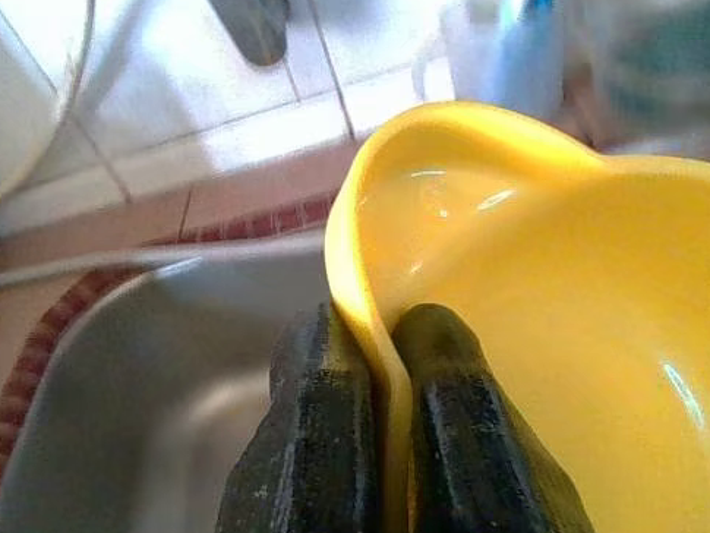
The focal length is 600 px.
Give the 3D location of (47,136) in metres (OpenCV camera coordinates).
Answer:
(-0.224, -0.094, 0.425)

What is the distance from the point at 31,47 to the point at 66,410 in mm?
241

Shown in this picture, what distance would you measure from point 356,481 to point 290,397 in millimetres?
14

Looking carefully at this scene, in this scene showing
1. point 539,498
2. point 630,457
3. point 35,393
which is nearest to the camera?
point 539,498

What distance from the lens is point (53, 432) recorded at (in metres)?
0.362

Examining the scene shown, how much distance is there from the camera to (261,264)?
405mm

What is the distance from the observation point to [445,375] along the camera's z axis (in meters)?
0.072

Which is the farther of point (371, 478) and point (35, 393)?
point (35, 393)

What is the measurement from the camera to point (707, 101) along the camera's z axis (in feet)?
1.001

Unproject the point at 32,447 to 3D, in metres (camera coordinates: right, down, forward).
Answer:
(-0.195, 0.110, 0.344)

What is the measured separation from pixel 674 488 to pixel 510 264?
0.063 meters

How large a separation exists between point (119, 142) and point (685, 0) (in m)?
0.365

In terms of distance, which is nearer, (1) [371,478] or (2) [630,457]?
(1) [371,478]

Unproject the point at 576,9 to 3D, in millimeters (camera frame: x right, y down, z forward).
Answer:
(115, -134, 318)

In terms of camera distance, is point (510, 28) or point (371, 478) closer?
point (371, 478)

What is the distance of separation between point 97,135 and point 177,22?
10.9 cm

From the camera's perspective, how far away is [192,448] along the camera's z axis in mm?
463

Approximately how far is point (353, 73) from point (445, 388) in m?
0.376

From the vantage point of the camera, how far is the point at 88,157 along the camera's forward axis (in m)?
0.445

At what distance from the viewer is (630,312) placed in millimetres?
134

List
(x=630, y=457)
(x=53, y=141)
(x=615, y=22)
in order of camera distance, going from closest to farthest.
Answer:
(x=630, y=457) < (x=615, y=22) < (x=53, y=141)

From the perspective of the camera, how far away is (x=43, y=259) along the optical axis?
443 mm

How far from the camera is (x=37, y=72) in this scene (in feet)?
1.308
